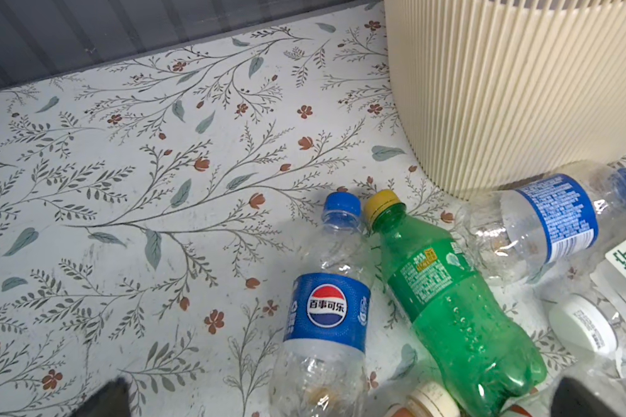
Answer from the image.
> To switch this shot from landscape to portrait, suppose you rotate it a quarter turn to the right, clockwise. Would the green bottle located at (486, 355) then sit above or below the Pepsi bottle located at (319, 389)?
Below.
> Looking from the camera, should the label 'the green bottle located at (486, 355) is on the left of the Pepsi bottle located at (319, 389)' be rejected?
Yes.
